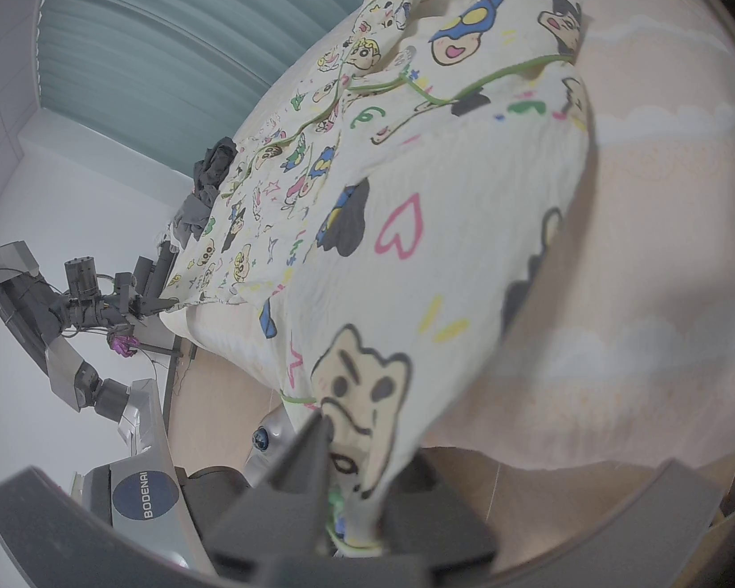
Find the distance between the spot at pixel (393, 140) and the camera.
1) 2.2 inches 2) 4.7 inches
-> 2
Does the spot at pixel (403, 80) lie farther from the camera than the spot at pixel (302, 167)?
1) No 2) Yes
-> 1
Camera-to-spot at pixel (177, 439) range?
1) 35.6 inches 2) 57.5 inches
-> 2
